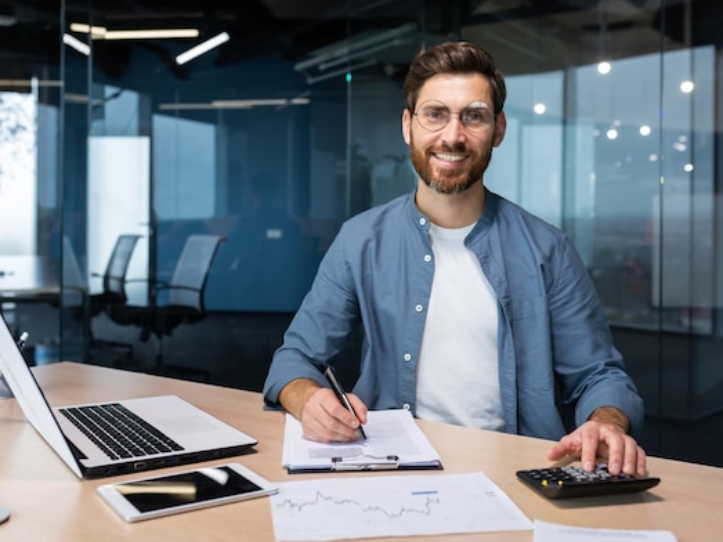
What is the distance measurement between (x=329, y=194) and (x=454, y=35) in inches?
45.4

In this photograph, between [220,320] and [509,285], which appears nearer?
[509,285]

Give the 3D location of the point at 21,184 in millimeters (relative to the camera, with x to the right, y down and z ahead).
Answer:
(-2101, -534, 5235)

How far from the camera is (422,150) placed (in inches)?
79.0

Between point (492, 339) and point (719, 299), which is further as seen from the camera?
point (719, 299)

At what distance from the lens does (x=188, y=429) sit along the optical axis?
1.55 meters

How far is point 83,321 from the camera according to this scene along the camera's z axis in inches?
200

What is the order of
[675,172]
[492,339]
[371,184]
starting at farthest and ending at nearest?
[371,184] → [675,172] → [492,339]

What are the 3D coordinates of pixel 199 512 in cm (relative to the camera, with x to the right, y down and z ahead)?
(-22, 33, 115)

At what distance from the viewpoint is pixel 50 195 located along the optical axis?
17.5 feet

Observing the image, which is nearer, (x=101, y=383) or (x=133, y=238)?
(x=101, y=383)

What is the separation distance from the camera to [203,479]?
4.14 ft

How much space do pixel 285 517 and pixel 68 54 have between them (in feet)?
14.7

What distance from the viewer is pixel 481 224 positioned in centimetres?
202

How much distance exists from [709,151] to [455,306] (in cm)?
257

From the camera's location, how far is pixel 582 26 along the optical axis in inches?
168

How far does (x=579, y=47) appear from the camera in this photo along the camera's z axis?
4.26 metres

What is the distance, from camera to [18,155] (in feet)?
17.0

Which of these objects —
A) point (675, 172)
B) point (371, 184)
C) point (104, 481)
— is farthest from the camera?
point (371, 184)

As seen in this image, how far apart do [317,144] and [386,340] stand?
319 cm

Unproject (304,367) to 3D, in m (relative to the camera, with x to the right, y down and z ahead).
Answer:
(-0.12, 0.21, 1.83)

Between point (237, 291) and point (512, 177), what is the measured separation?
186cm

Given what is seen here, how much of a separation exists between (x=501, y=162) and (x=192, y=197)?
75.4 inches
